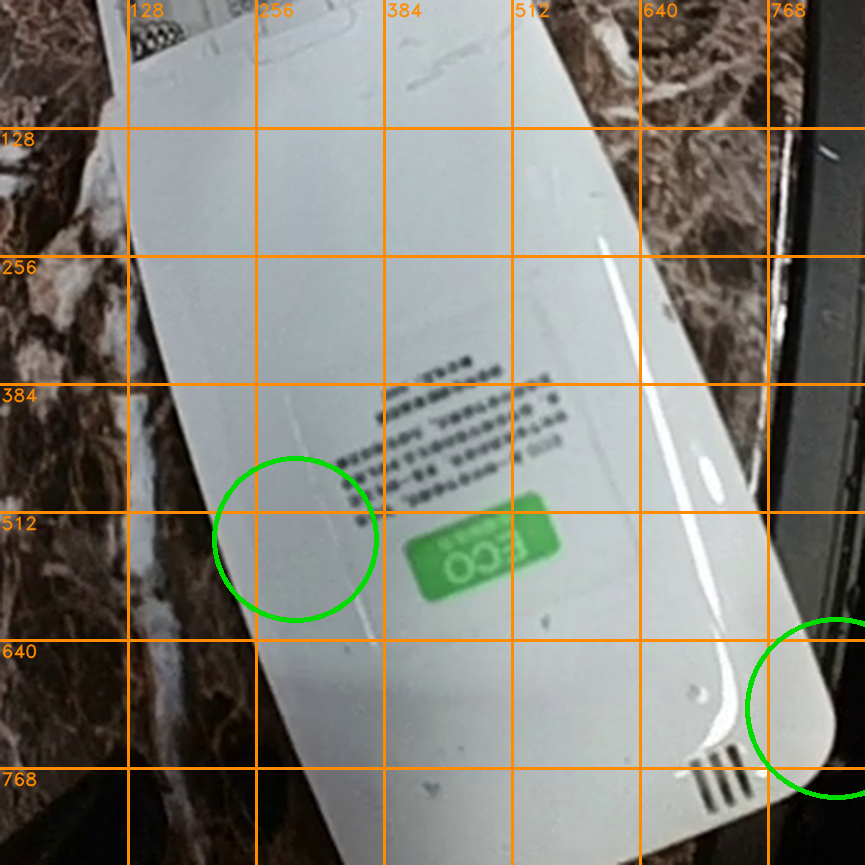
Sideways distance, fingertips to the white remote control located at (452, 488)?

0.008 m left

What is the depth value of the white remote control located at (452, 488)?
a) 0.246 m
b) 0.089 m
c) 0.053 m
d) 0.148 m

b) 0.089 m

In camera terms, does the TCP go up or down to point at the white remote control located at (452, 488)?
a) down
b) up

b) up

